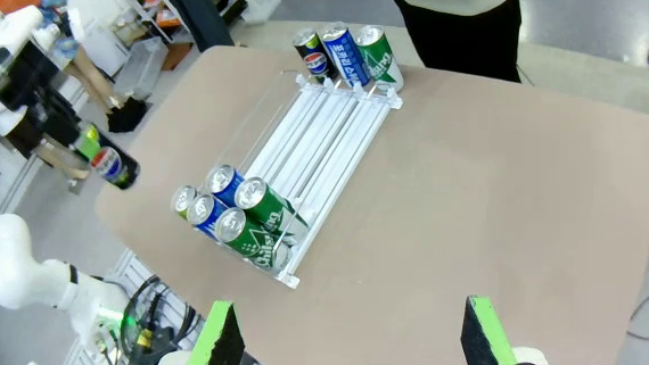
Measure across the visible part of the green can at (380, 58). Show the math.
True size ~ 4.8 cm
Endpoints: (367, 64), (392, 53)
Size in pixels = sqrt((392 - 367)**2 + (64 - 53)**2) = 27 px
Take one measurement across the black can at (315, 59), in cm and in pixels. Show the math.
True size ~ 11.2 cm
Endpoints: (300, 30), (326, 78)
Size in pixels = sqrt((326 - 300)**2 + (78 - 30)**2) = 55 px
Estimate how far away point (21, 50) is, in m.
0.344
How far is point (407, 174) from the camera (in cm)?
65.9
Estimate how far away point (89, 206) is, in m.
2.585
